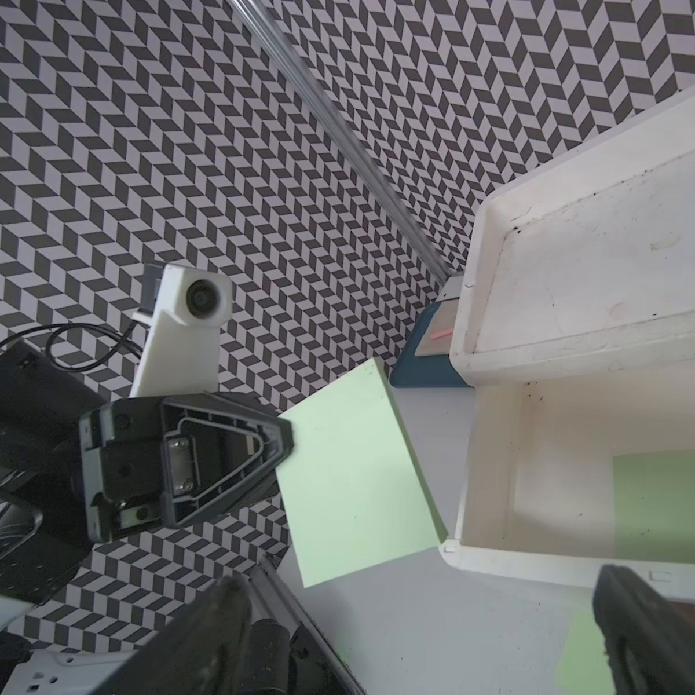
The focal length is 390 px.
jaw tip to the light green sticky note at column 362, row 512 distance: 7.7 centimeters
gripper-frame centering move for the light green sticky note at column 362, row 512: 1.5 centimeters left and 4.4 centimeters down
